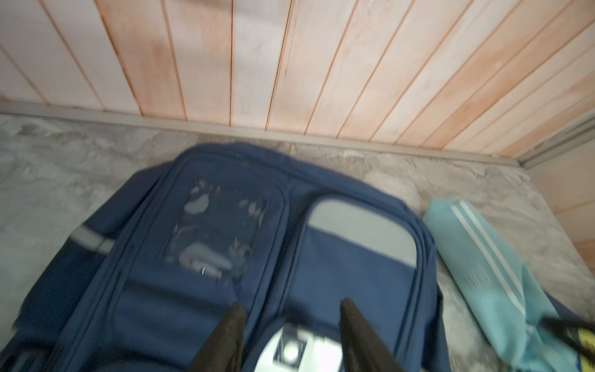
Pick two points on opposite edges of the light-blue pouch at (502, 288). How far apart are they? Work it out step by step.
Physical size ≈ 10.0 cm
Opposite edges: (470, 309), (530, 271)
Apparent size = sqrt((530 - 470)^2 + (309 - 271)^2) = 71 px
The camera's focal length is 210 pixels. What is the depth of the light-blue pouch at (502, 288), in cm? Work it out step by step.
Distance from the camera = focal length * physical size / apparent size = 210 * 10.0 / 71 = 29.6 cm
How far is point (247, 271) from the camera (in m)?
0.197
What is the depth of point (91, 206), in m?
0.247
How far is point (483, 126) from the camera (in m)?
0.452
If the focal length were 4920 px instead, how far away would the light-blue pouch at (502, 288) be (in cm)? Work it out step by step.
Distance from the camera = focal length * physical size / apparent size = 4920 * 10.0 / 71 = 693.0 cm
